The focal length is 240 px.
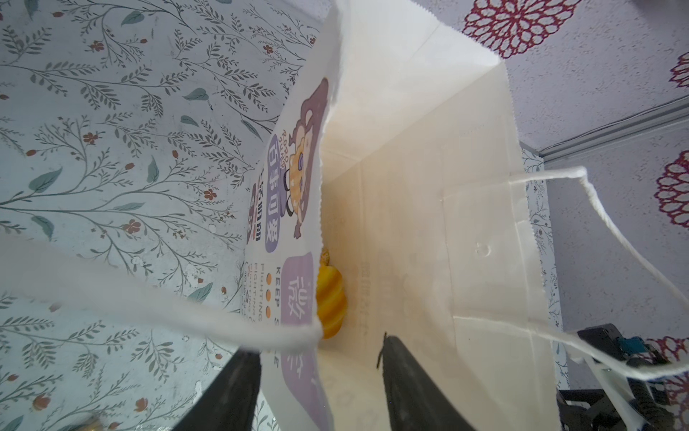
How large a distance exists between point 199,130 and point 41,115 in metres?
0.156

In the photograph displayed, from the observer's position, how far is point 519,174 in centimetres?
13.7

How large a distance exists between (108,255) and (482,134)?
36.8cm

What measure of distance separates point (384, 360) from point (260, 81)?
40.0 centimetres

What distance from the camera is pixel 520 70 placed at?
20.63 inches

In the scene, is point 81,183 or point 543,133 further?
point 543,133

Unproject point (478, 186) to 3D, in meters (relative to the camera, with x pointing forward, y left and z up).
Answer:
(0.153, -0.098, 0.016)

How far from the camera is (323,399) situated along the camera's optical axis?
0.081m

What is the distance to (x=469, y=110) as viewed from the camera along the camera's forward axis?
154 millimetres

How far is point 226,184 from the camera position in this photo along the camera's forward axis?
0.332 m

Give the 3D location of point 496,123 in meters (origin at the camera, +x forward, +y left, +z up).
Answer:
(0.144, -0.102, 0.050)

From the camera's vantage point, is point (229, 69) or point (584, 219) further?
point (584, 219)

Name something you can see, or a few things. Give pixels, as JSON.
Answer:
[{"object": "bag", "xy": [409, 186]}]

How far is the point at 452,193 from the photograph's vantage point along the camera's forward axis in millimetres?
167

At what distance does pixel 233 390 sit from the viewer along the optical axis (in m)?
0.068

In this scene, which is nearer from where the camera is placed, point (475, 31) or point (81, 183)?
point (81, 183)

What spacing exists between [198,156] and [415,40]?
0.294m

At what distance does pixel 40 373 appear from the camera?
0.230 metres
